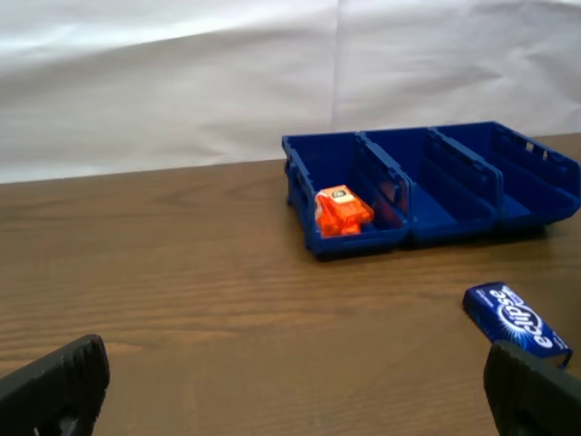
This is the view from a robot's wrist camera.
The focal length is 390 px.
What distance separates the spot at pixel <400, 98> from the blue packet at pixel <517, 321>? Use a full sentence. Answer: From the spot at pixel <400, 98> to the blue packet at pixel <517, 321> it is 0.404 metres.
What distance separates the spot at pixel <80, 193> from the blue tray at pixel <460, 227>? Use a full sentence. Answer: From the spot at pixel <80, 193> to the blue tray at pixel <460, 227> it is 0.482 metres.
What distance separates the orange candy at pixel <341, 211> from the spot at pixel <249, 322>? Use a full sentence. Answer: From the orange candy at pixel <341, 211> to the spot at pixel <249, 322> it is 0.151 metres.
What distance separates the wooden table at pixel <150, 279> from the spot at pixel <373, 124>? Use a full sentence. Answer: From the wooden table at pixel <150, 279> to the spot at pixel <373, 124> it is 0.413 metres.
What distance separates the spot at pixel <281, 216> from the spot at pixel <563, 89>? Use a full sentence. Answer: From the spot at pixel <281, 216> to the spot at pixel <563, 89> it is 0.546 metres.
Find the distance between the orange candy at pixel <341, 211> and the camera. Use a full sentence. Answer: The orange candy at pixel <341, 211> has a depth from the camera of 0.410 metres.
